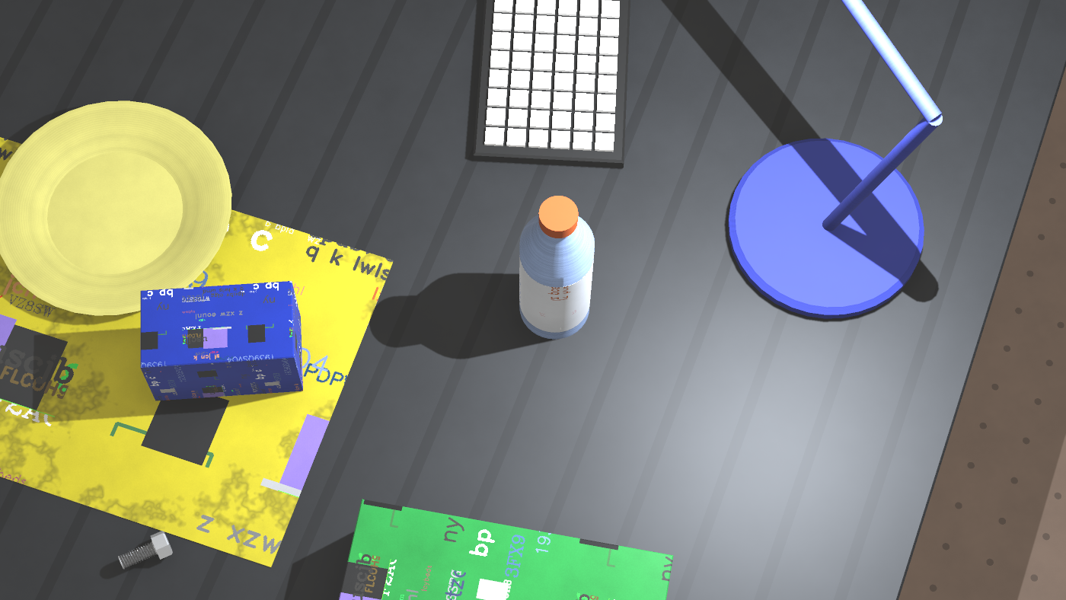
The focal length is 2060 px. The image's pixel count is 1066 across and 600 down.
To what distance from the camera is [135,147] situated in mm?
1783

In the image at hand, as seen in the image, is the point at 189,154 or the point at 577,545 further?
the point at 189,154

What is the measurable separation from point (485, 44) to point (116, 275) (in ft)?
1.24

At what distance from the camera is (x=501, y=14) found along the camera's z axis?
1.83m

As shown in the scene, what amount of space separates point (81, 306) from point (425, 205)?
30.1cm

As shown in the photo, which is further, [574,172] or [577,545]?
[574,172]

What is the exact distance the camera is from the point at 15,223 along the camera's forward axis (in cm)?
174.6

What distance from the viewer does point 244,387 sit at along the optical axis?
1.68 meters

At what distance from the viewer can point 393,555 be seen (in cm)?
157.9

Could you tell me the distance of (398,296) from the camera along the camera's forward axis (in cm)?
173.7

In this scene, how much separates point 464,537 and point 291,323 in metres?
0.22

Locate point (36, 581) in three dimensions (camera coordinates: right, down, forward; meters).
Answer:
(-0.395, 0.223, 1.638)

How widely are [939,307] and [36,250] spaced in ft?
2.50

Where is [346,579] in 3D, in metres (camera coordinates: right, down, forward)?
(-0.142, 0.213, 1.571)

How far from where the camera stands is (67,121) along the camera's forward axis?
1.78 m

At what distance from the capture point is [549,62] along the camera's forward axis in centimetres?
180.7
